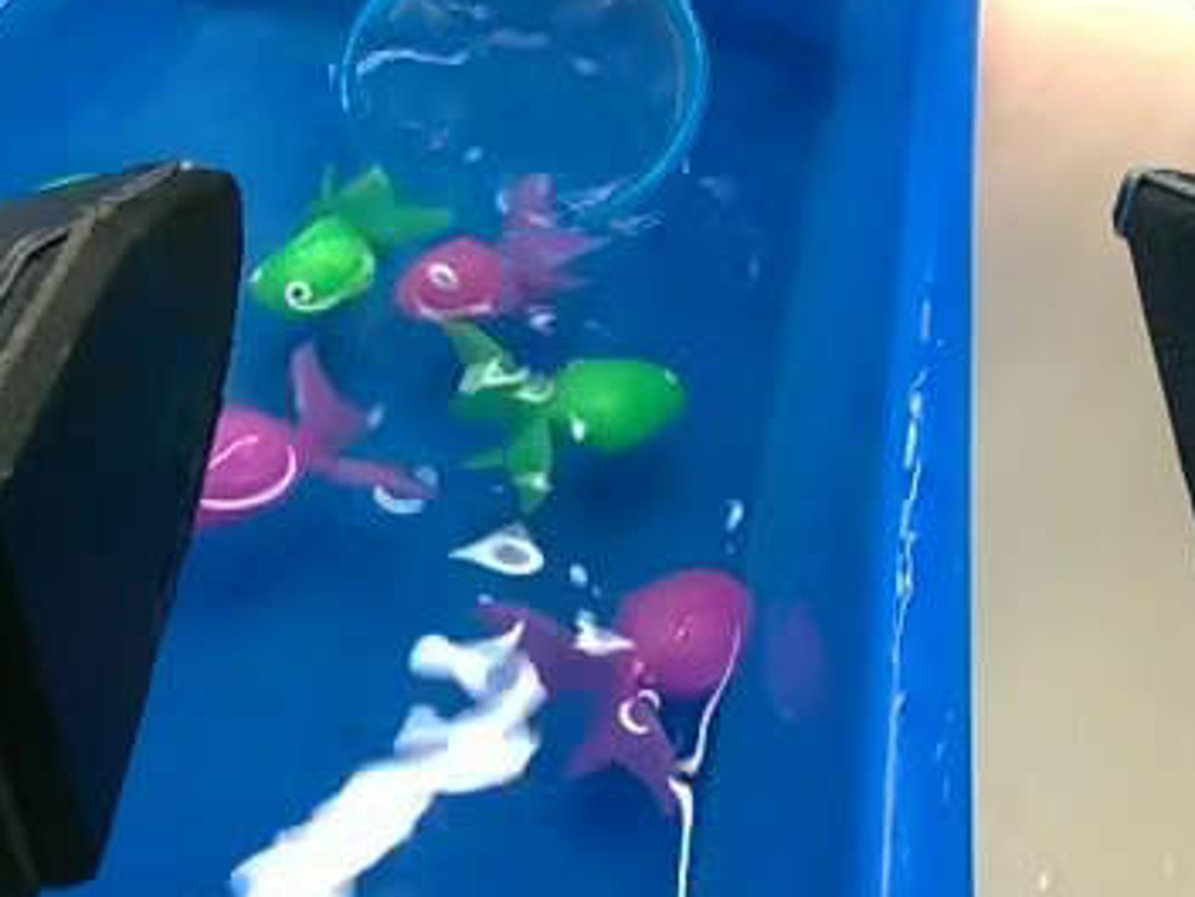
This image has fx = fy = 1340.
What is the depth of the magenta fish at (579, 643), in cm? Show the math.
True size: about 3.4 cm
Endpoints: (486, 604), (704, 697)
Size in the image = sqrt((704 - 486)^2 + (697 - 604)^2) = 237 px
Distance from the camera = focal length * true size / size in the image = 1340 * 3.4 / 237 = 19.2 cm
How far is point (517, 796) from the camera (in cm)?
17.5
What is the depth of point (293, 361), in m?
0.217
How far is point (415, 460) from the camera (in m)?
0.210
